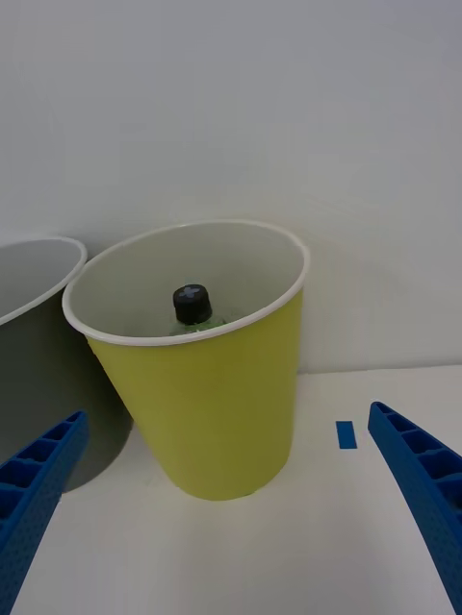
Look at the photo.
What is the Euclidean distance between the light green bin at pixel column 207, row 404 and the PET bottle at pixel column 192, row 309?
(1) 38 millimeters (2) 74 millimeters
2

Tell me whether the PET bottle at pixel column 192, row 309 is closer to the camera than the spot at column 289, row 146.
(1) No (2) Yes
2

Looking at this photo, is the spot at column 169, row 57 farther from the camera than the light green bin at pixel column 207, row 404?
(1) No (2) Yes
2

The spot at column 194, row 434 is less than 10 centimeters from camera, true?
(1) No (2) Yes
1

